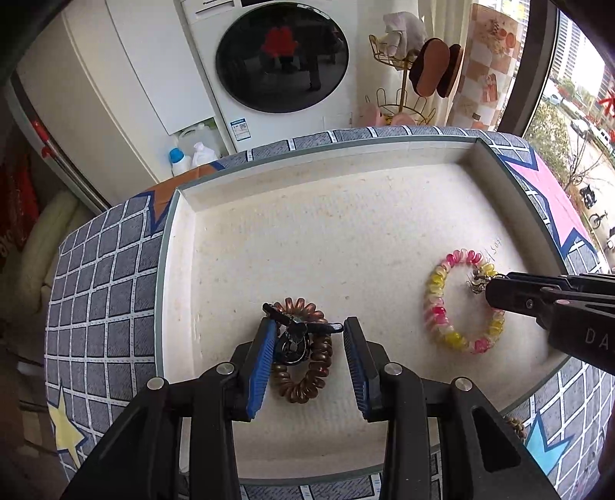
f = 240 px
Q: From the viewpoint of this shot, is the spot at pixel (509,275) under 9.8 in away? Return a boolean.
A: True
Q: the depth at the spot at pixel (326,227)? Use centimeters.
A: About 17.4 cm
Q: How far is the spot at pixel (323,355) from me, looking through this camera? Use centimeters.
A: About 12.0 cm
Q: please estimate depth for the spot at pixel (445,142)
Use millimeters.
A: About 173 mm
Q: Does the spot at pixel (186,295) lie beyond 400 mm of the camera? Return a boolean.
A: False
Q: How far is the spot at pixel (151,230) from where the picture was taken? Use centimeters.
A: About 20.2 cm
